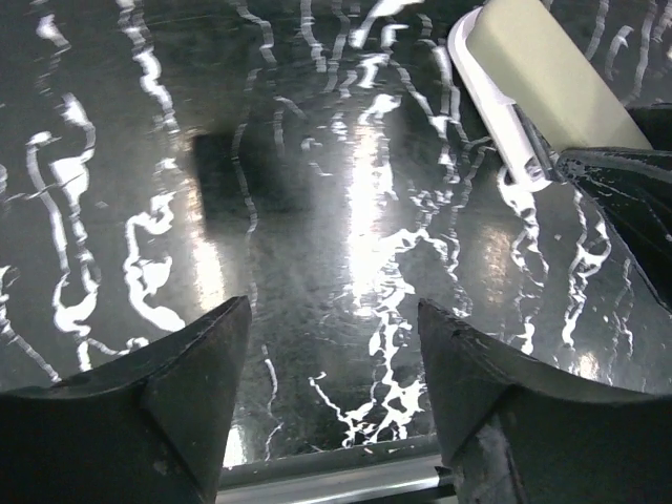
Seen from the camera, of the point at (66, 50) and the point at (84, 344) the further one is the point at (84, 344).
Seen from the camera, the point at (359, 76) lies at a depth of 208 millimeters.
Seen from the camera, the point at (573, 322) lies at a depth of 293 millimeters.
